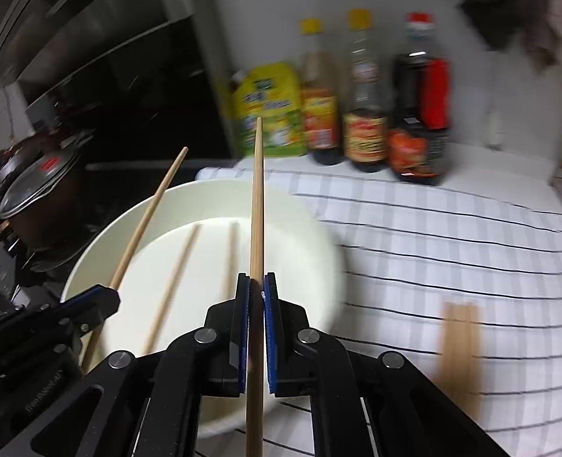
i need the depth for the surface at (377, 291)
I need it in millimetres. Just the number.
274

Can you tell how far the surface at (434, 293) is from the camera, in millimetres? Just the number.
258

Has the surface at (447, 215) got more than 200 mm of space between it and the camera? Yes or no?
Yes

